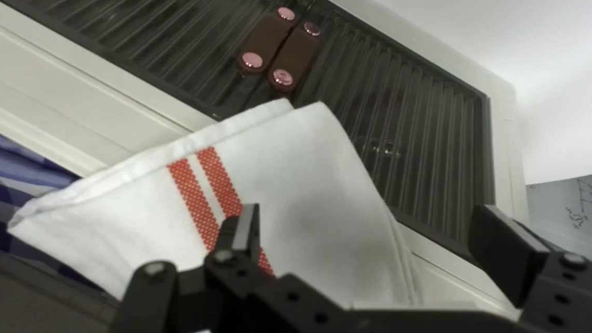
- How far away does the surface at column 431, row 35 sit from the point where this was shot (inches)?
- Its depth is about 16.2 in.
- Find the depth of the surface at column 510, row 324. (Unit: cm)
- That's 8.0 cm.
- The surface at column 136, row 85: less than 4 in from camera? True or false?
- False
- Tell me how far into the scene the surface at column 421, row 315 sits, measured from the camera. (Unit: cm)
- 9.4 cm or so.
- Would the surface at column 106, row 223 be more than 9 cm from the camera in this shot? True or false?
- True
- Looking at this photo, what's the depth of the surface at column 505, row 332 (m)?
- Looks like 0.079 m.
